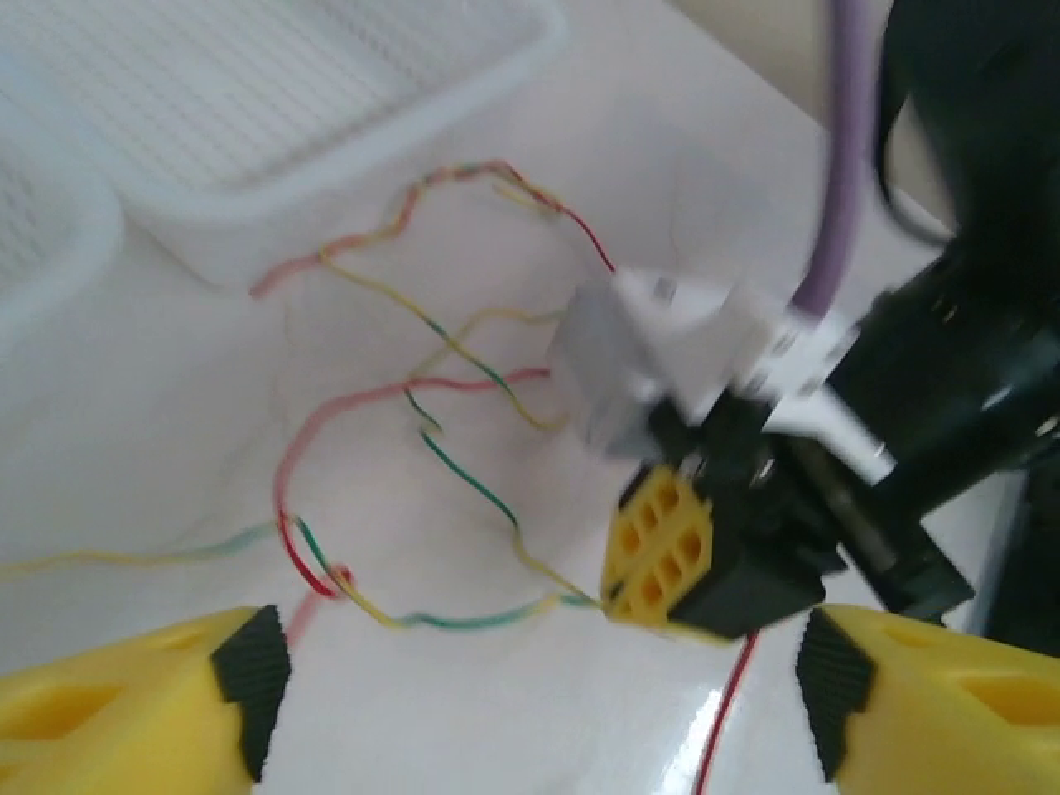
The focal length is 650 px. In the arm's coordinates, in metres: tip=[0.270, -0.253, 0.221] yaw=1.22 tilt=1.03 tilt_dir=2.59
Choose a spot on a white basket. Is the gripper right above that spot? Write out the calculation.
White basket: at (234, 116)
Going straight down, the gripper lands at: (384, 741)
Offset right in the picture ~ -0.125 m
Offset up in the picture ~ 0.321 m
Picture right, in the arm's axes = (cos(yaw), sin(yaw)) = (cos(1.22), sin(1.22)) = (0.344, 0.939)
Picture up, in the arm's axes = (-sin(yaw), cos(yaw)) = (-0.939, 0.344)
Move = offset right * picture right + offset up * picture up = -0.125 * (0.344, 0.939) + 0.321 * (-0.939, 0.344) = (-0.344, -0.007) m
Target = tip + move = (0.270, -0.253) + (-0.344, -0.007) = (-0.074, -0.260) m
Length of the move = sqrt((-0.344)**2 + (-0.007)**2) = 0.344 m
Lined up (within 0.02 m)? 0.344 >= 0.02, so no
